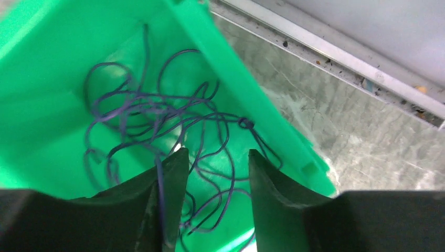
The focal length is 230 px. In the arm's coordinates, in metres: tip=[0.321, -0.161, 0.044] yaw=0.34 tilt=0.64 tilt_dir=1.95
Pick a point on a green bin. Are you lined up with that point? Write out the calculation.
Green bin: at (46, 78)
Going straight down, the gripper lands at: (220, 140)
Error right in the image: about -0.092 m
Error up in the image: about 0.049 m
Image right, in the arm's axes = (cos(yaw), sin(yaw)) = (cos(0.34), sin(0.34)) = (0.943, 0.333)
Image up, in the arm's axes = (-sin(yaw), cos(yaw)) = (-0.333, 0.943)
Move = error right * image right + error up * image up = -0.092 * (0.943, 0.333) + 0.049 * (-0.333, 0.943) = (-0.103, 0.016) m
New position = tip + move = (0.321, -0.161) + (-0.103, 0.016) = (0.218, -0.145) m
Distance to move = sqrt((-0.103)^2 + 0.016^2) = 0.104 m
Lined up (within 0.02 m)? 0.104 >= 0.02, so no
